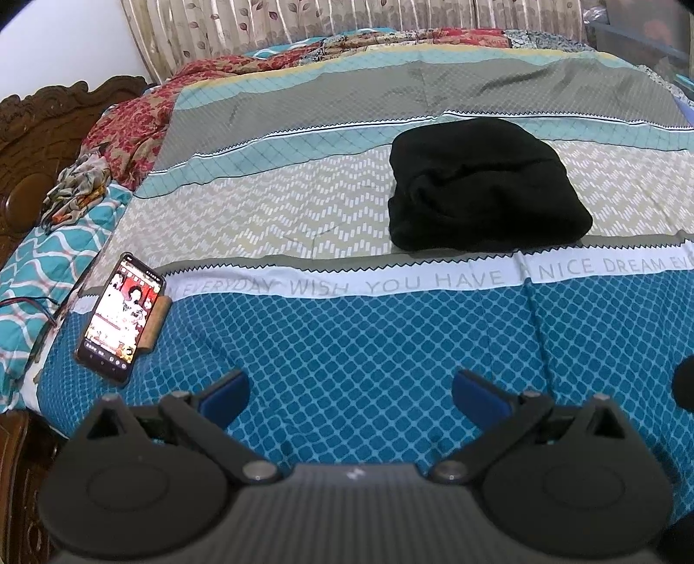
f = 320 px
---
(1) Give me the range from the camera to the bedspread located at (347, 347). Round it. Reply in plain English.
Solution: Around 27 cm.
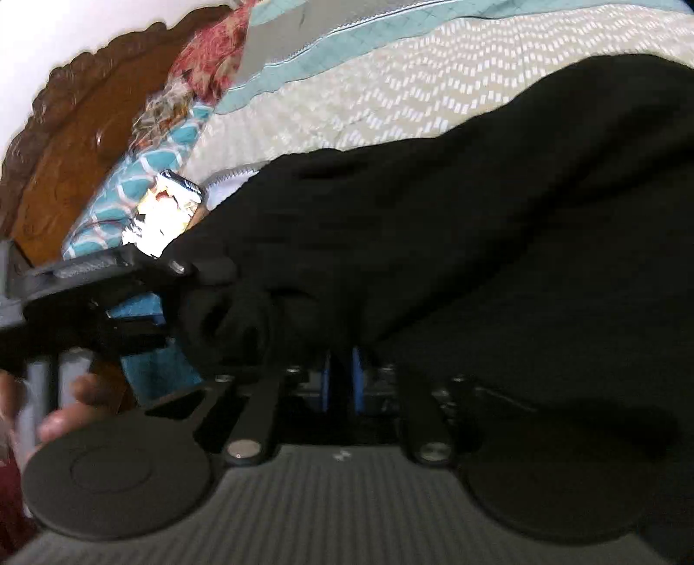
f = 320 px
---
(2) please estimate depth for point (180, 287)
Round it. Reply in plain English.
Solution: It's about 17 cm away.
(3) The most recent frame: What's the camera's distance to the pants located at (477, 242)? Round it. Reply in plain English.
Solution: 12 cm.
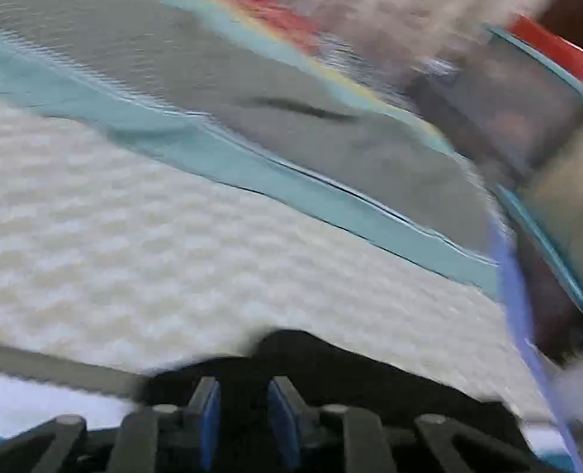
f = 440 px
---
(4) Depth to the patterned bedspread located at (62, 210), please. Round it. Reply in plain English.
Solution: I'd say 30 cm.
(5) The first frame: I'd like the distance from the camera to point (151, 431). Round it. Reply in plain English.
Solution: Roughly 8 cm from the viewpoint.
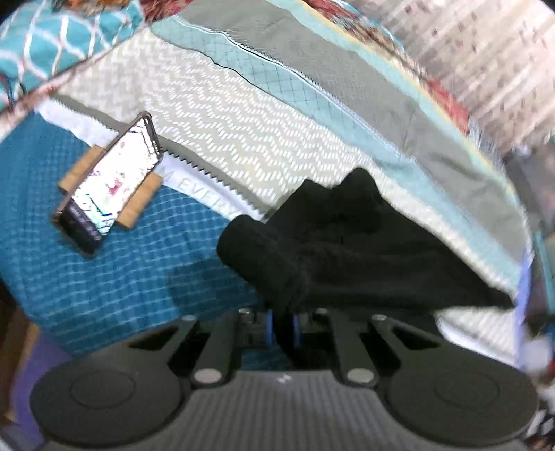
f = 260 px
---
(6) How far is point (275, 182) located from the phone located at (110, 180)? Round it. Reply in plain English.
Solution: Close to 22 cm.
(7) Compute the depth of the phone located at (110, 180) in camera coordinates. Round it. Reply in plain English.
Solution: About 21 cm from the camera.
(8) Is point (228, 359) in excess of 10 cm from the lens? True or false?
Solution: false
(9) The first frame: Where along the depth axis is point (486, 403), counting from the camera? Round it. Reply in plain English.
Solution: That's 11 cm.
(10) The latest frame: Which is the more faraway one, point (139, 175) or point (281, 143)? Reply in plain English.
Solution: The more distant is point (281, 143).
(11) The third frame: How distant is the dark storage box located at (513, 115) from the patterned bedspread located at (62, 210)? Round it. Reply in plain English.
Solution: About 113 cm apart.
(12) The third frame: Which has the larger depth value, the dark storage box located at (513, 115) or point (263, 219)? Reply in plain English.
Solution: The dark storage box located at (513, 115) is further away.
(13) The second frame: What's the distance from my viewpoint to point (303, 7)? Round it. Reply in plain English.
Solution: Point (303, 7) sits about 52 cm away.
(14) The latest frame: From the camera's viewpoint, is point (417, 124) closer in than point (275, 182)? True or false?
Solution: false
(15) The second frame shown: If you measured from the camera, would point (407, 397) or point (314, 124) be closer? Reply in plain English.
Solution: Looks like point (407, 397).
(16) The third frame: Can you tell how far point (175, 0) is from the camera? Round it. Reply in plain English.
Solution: The depth is 59 cm.
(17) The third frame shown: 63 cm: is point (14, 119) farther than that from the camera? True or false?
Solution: false
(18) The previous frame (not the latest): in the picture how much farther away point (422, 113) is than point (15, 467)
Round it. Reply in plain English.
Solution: 119 cm farther.
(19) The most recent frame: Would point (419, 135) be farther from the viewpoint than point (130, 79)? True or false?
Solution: true
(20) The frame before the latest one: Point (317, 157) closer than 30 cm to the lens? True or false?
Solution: false
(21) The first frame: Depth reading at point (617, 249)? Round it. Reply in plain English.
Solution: 26 cm from the camera.
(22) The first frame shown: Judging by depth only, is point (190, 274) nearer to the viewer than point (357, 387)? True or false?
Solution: false
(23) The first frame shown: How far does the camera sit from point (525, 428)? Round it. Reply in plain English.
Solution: Around 7 cm.
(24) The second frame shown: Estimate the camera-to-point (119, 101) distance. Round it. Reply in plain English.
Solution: Close to 73 cm.
